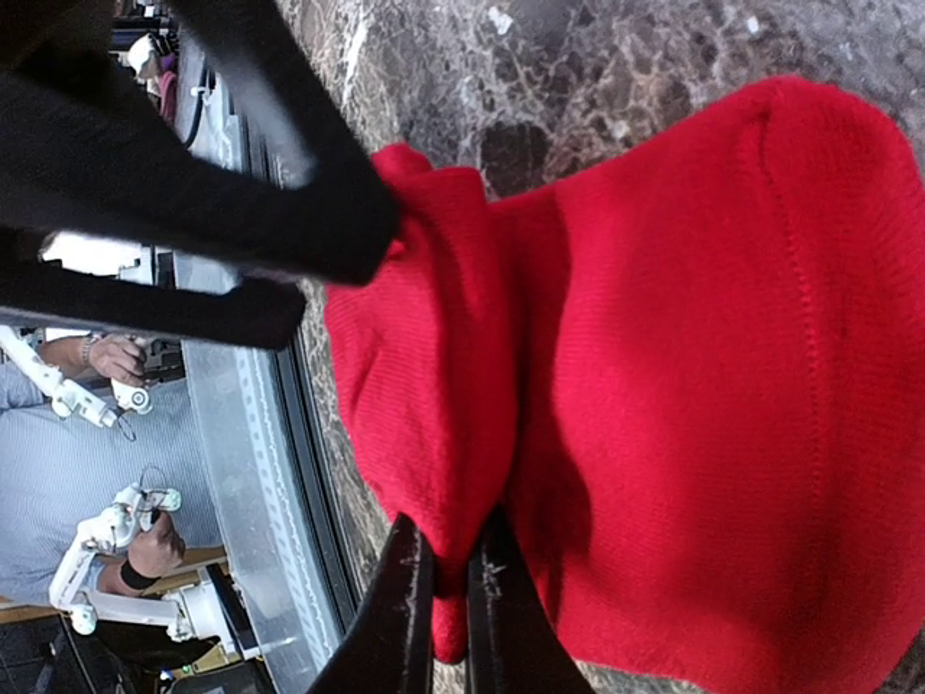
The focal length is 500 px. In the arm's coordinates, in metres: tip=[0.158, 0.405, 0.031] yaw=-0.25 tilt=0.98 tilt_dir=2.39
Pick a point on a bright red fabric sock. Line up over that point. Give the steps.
Bright red fabric sock: at (659, 353)
Where the gripper would land: (495, 508)
Gap right in the picture ≈ 0.029 m
Gap up in the picture ≈ 0.033 m
Picture right, in the arm's axes = (cos(yaw), sin(yaw)) = (cos(-0.25), sin(-0.25)) = (0.969, -0.247)
Picture up, in the arm's axes = (-sin(yaw), cos(yaw)) = (0.247, 0.969)
Move = gap right · picture right + gap up · picture up = 0.029 · (0.969, -0.247) + 0.033 · (0.247, 0.969) = (0.036, 0.025) m
New position = tip + move = (0.158, 0.405) + (0.036, 0.025) = (0.194, 0.430) m
Distance to move = √(0.036² + 0.025²) = 0.044 m
Lined up before moving (within 0.02 m)? 0.044 ≥ 0.02, so no
